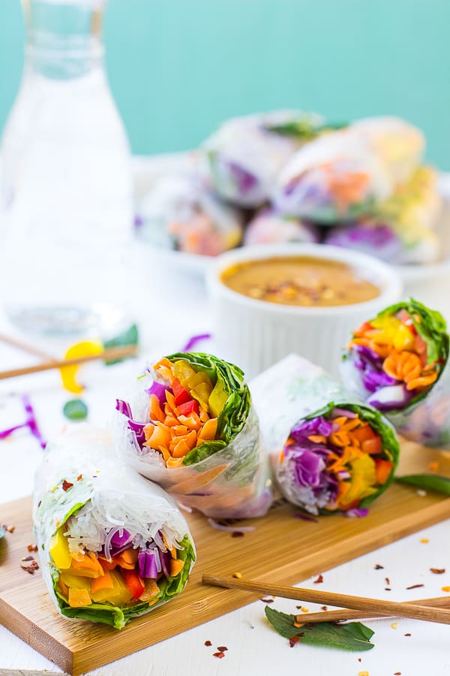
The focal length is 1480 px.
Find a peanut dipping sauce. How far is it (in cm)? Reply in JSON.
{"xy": [300, 282], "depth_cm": 71.8}
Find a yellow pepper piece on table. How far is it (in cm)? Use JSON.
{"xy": [75, 368], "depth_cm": 68.9}
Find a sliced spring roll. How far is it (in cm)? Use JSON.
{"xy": [106, 532], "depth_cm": 50.2}
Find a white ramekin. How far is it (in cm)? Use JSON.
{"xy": [286, 323], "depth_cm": 67.3}
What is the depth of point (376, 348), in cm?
58.8
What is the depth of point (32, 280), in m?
0.737
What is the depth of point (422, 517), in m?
0.581
